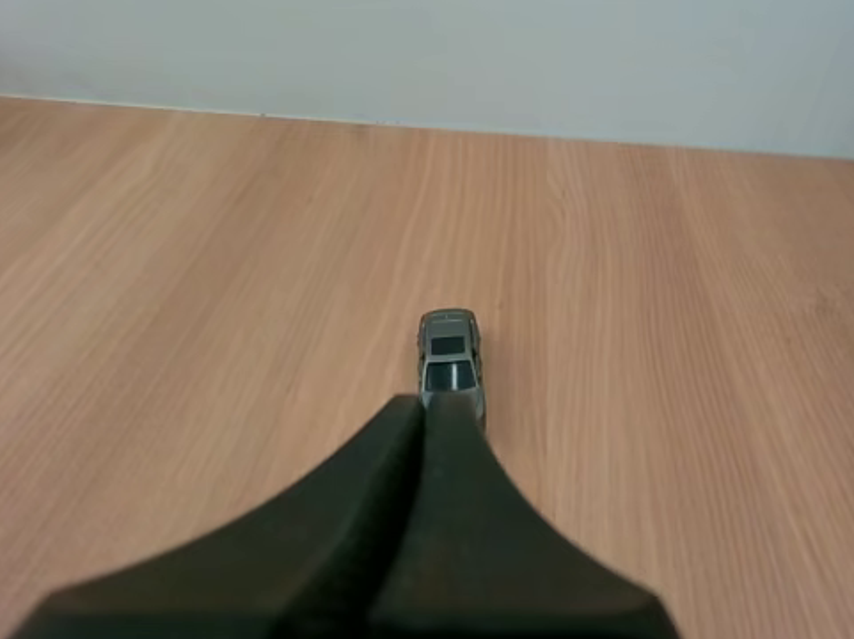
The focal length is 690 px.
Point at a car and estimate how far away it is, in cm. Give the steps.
Position in the image: (446, 334)
Opposite edges: (419, 369), (482, 367)
Size in the image = √((482 - 419)² + (369 - 367)²) = 63 px
Real size ≈ 2.6 cm
Depth = focal length · real size / size in the image = 690 · 2.6 / 63 = 28.5 cm
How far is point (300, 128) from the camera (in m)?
0.475
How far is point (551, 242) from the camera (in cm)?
38.4
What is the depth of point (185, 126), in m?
0.467
